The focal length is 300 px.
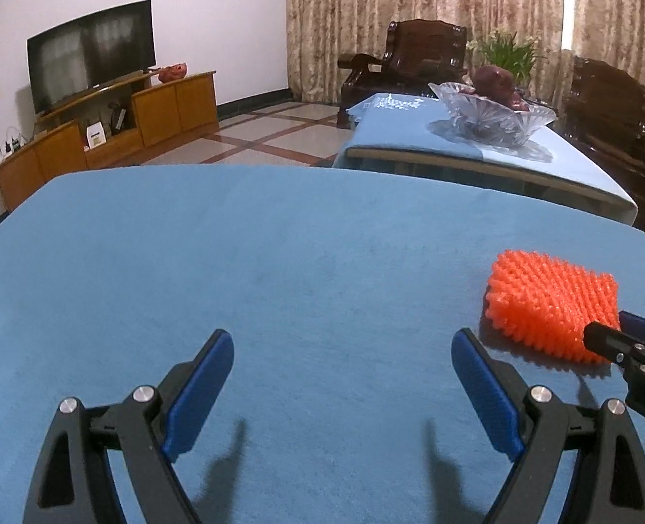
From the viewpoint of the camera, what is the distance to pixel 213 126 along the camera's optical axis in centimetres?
249.8

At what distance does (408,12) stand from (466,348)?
10.105ft

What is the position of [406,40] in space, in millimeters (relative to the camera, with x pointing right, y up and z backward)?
(696, 1933, -2035)

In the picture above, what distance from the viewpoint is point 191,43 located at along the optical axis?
7.055 ft

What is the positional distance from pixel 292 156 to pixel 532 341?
1.861 meters

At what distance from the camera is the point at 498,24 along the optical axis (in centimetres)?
153.7

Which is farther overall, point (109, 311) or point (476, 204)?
point (476, 204)

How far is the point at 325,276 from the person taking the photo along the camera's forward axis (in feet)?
0.750

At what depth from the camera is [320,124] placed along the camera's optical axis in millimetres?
2424

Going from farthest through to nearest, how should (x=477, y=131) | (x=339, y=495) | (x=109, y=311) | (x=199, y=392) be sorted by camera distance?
(x=477, y=131) → (x=109, y=311) → (x=339, y=495) → (x=199, y=392)

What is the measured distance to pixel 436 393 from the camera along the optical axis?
0.150 metres

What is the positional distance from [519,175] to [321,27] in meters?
3.376

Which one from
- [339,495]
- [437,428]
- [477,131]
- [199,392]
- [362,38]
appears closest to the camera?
[199,392]

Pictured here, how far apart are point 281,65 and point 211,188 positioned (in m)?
3.650

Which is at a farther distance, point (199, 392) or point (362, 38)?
point (362, 38)

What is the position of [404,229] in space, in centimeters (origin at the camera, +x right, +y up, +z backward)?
(7.6, 2.9, -27.0)

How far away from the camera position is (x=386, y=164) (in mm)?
449

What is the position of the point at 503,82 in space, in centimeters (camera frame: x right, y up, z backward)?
(33.2, 33.7, -41.3)

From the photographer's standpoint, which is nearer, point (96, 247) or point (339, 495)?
point (339, 495)

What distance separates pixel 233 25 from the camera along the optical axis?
237.7cm

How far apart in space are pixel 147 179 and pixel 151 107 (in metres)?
2.195

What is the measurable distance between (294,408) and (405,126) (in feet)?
1.853

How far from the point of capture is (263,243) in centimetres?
26.4
